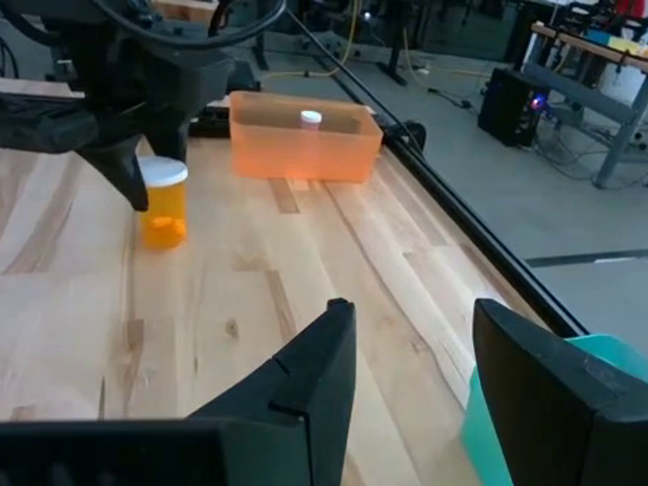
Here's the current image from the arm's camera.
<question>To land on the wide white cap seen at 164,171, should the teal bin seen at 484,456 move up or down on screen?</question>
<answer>Up.</answer>
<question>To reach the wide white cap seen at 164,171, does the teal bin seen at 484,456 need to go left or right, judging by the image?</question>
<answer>Left.</answer>
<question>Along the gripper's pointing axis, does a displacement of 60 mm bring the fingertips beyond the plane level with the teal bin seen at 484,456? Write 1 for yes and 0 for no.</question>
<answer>0</answer>
